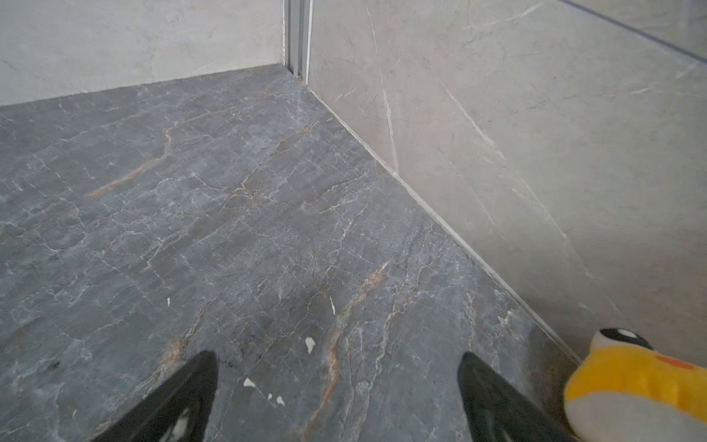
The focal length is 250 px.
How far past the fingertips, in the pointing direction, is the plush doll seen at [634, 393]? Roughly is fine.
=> Approximately 3 cm.
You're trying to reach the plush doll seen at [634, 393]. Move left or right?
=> Right.
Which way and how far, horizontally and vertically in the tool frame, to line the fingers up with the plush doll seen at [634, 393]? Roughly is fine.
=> 18 cm right / 7 cm down.
